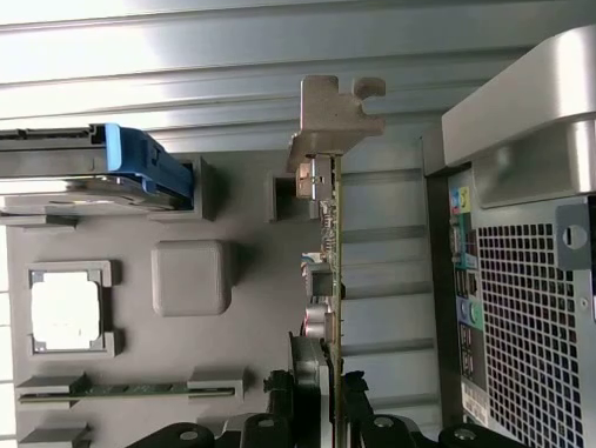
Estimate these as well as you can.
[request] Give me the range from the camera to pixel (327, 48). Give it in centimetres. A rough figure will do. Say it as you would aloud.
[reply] Thirty-three centimetres
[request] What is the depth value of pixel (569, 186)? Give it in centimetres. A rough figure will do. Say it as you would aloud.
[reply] Eighteen centimetres
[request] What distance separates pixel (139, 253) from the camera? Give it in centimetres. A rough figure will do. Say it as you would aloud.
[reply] Thirty-one centimetres
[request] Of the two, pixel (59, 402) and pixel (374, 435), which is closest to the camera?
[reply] Pixel (374, 435)
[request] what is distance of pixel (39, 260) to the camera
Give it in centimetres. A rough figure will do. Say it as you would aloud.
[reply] Thirty-one centimetres
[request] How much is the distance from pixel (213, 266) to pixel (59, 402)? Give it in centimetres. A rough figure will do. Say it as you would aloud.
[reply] Nineteen centimetres
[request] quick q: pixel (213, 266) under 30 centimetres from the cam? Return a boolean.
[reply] True
